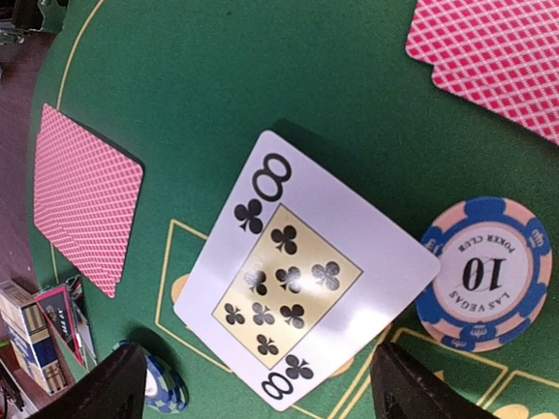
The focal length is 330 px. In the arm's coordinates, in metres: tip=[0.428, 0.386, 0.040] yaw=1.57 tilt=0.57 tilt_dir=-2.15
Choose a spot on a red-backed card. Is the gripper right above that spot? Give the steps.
Red-backed card: at (486, 14)
Spot straight below the gripper: (279, 343)
Offset right in the picture ~ 0.064 m
Offset up in the picture ~ 0.102 m
Picture right, in the arm's axes = (cos(yaw), sin(yaw)) = (cos(1.57), sin(1.57)) = (0.001, 1.000)
Picture up, in the arm's axes = (-sin(yaw), cos(yaw)) = (-1.000, 0.001)
Move = offset right * picture right + offset up * picture up = 0.064 * (0.001, 1.000) + 0.102 * (-1.000, 0.001) = (-0.102, 0.064) m
Goal = tip + move = (0.428, 0.386) + (-0.102, 0.064) = (0.326, 0.450) m
Distance to move = sqrt((-0.102)**2 + 0.064**2) = 0.120 m
Lined up (within 0.02 m)? 0.120 >= 0.02, so no
